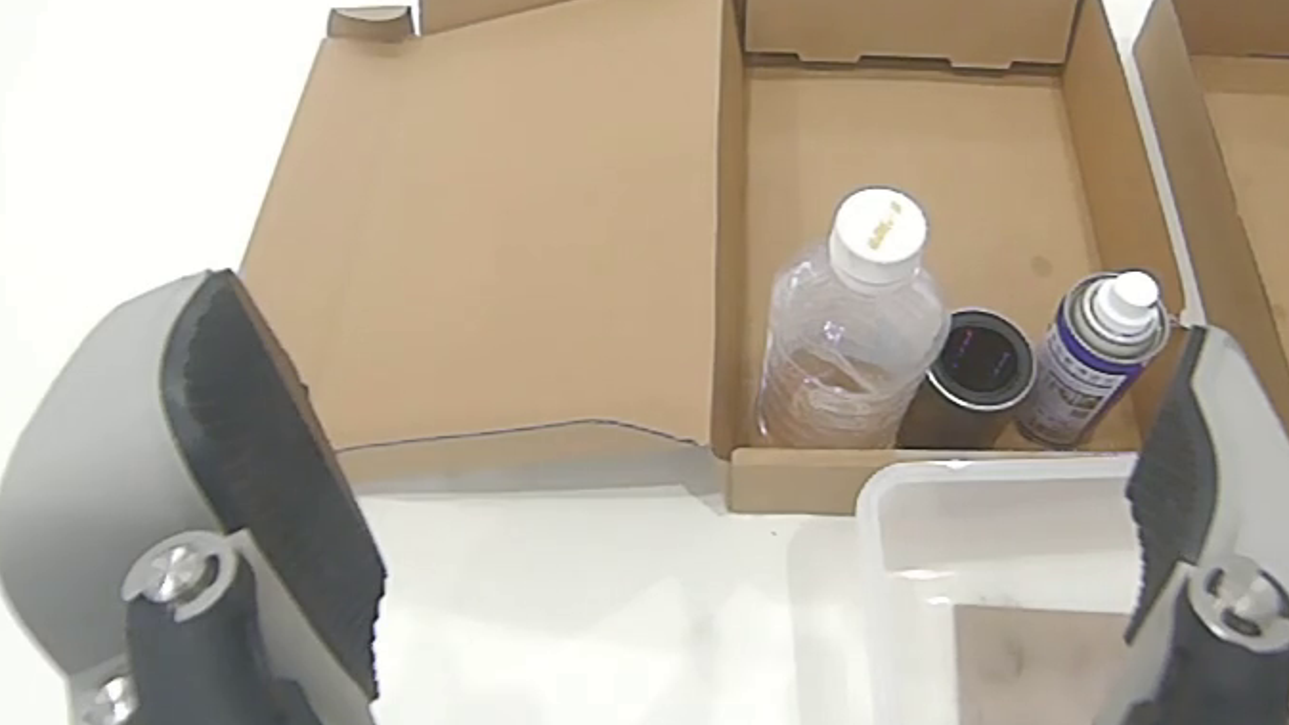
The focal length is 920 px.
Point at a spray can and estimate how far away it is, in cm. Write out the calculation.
Pixel: (1110, 326)
Opposite edges: (1050, 324), (1127, 387)
Span in the image = √((1127 − 1050)² + (387 − 324)²) = 99 px
Physical span ≈ 4.1 cm
Depth = focal length × physical span / span in the image = 920 × 4.1 / 99 = 38.1 cm
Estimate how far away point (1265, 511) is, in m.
0.093
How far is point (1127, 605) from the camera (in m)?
0.408
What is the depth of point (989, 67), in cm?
58.0
